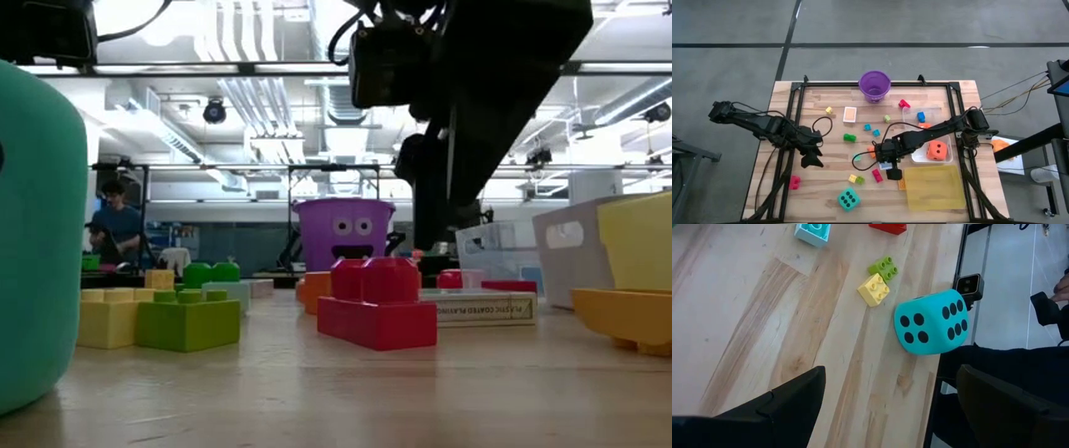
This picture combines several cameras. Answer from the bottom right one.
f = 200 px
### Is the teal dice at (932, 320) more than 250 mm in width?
No.

